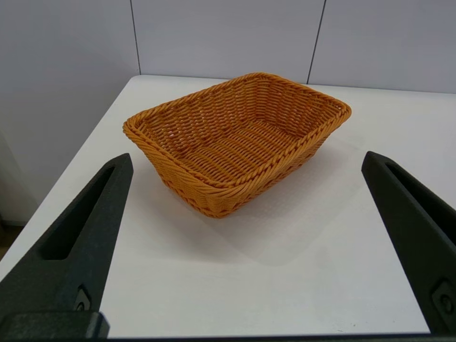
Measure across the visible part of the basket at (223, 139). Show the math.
Real span ≈ 18.1 cm
Edges: (214, 85), (278, 181)
Span in pixels = √((278 - 214)² + (181 - 85)²) = 115 px
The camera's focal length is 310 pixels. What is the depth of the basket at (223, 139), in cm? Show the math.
Distance from the camera = focal length · real span / span in pixels = 310 · 18.1 / 115 = 48.8 cm
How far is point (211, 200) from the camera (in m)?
0.330
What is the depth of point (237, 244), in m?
0.359
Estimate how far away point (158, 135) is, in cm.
42.7
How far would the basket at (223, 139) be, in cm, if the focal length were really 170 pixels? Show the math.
Distance from the camera = focal length · real span / span in pixels = 170 · 18.1 / 115 = 26.8 cm
